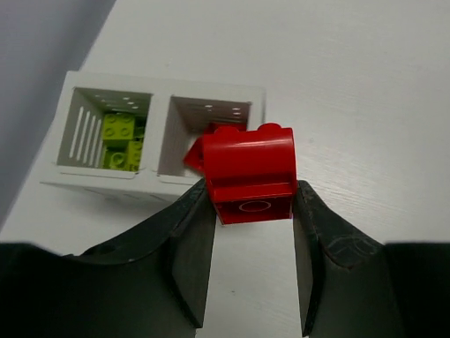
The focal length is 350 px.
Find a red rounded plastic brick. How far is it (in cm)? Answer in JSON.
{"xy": [250, 166], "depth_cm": 12.3}
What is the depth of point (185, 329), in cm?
9.2
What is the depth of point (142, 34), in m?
0.48
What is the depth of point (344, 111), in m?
0.45
